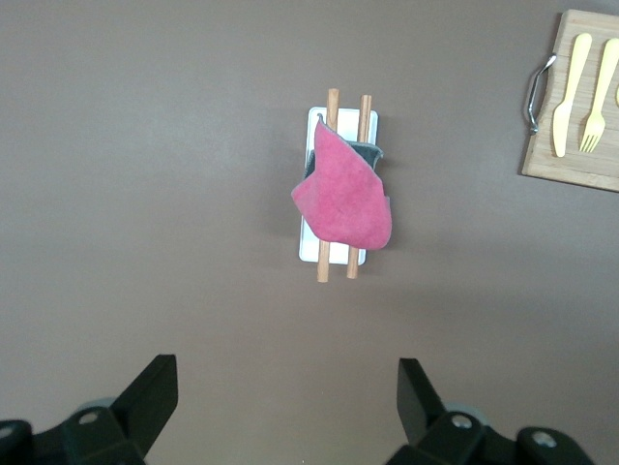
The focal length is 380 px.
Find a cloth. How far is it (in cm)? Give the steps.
Pixel: (340, 199)
Edge pixels: (330, 241), (366, 144)
Span in pixels = √((366 − 330)² + (241 − 144)²) = 103 px
Real span ≈ 13.4 cm
Depth = focal length × real span / span in pixels = 380 × 13.4 / 103 = 49.4 cm
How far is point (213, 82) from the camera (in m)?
0.582
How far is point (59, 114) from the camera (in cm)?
59.7
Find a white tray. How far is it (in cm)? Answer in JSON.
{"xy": [346, 115], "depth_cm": 57.9}
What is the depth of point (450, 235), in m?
0.601
